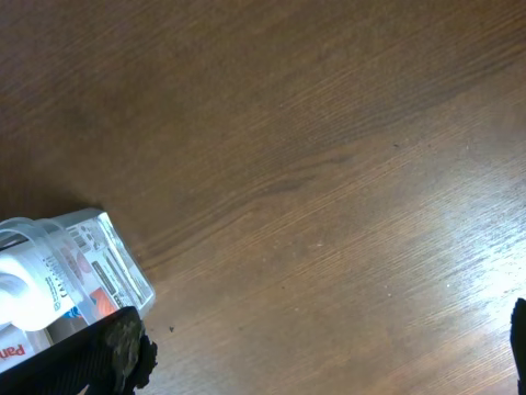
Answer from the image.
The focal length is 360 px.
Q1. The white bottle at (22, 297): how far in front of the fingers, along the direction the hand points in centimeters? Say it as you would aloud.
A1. Twelve centimetres.

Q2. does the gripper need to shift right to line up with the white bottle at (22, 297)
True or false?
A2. False.

